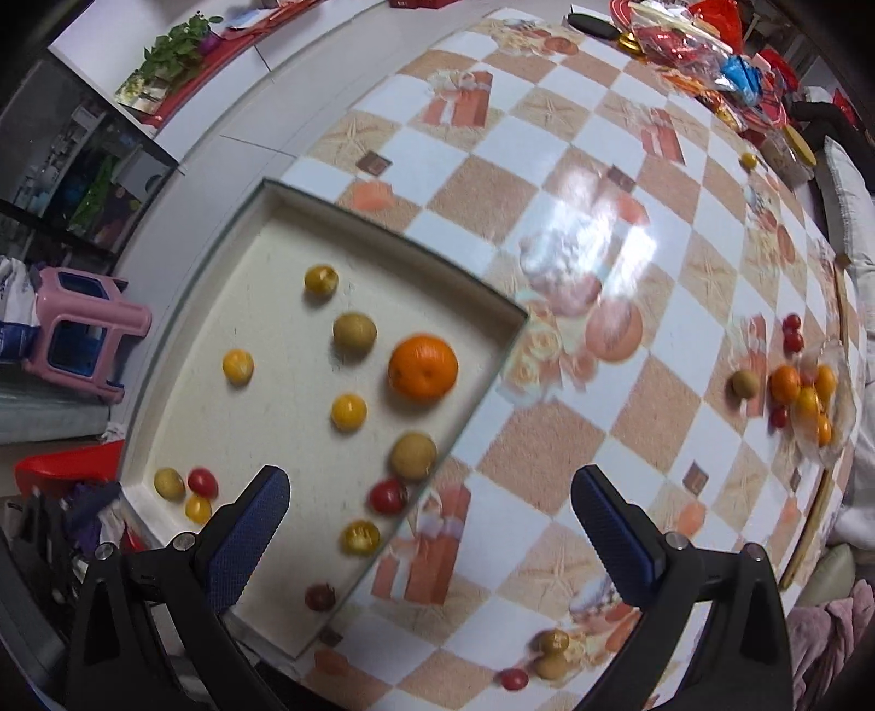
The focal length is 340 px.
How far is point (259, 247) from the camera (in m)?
0.225
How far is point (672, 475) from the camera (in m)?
0.192
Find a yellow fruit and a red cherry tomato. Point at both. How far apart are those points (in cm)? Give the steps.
Yellow fruit: at (348, 411), depth ≈ 19.2 cm
Red cherry tomato: at (202, 482), depth ≈ 19.4 cm
Offset across the image ≈ 13.0 cm
Depth offset = 19.4 − 19.2 = 0.2 cm
Straight-line distance = √(offset across the image² + depth offset²) = √(13.0² + 0.2²) = 13.0 cm
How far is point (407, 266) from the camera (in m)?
0.215
